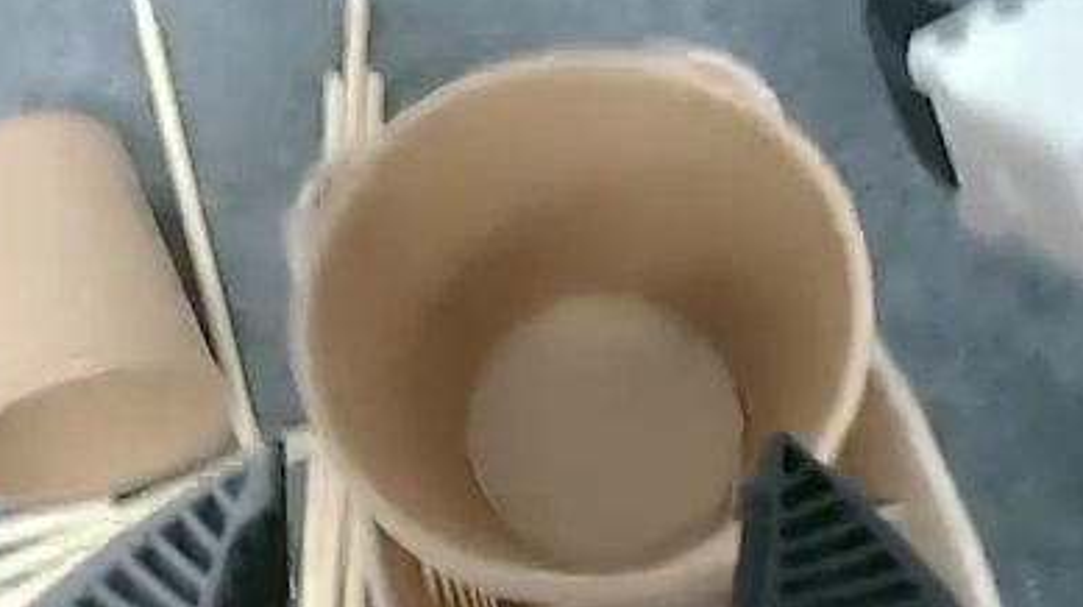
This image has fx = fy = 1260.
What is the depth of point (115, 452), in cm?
31.9
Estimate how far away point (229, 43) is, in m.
0.34
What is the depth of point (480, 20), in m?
0.34
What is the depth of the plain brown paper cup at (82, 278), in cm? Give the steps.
Real size ≈ 10.0 cm
Edge pixels: (80, 114), (85, 496)
Size in the image = √((85 - 80)² + (496 - 114)²) = 382 px
Depth = focal length · real size / size in the image = 1260 · 10.0 / 382 = 33.0 cm
